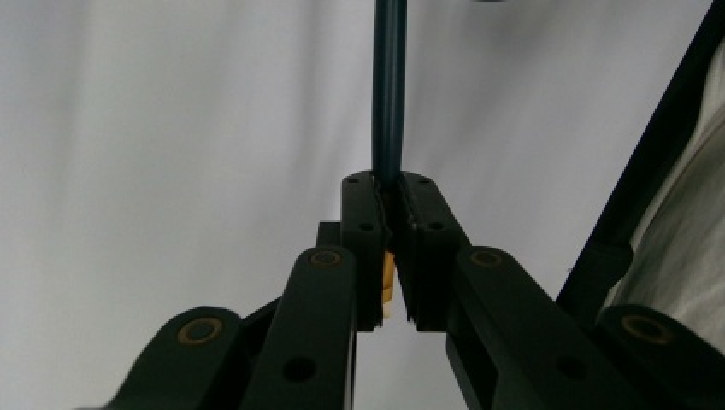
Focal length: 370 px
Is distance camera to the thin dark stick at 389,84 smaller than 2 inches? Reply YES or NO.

NO

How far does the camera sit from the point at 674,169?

approximately 8.8 inches

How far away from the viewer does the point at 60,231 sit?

approximately 5.4 inches

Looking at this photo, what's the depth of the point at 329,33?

approximately 5.2 inches

